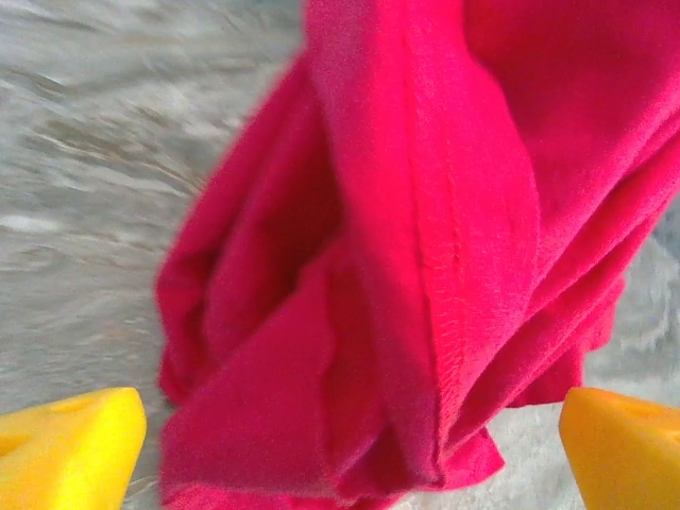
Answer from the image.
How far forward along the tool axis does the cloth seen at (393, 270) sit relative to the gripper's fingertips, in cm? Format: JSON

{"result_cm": 0.6}

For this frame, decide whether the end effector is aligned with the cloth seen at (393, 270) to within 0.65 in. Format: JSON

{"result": false}

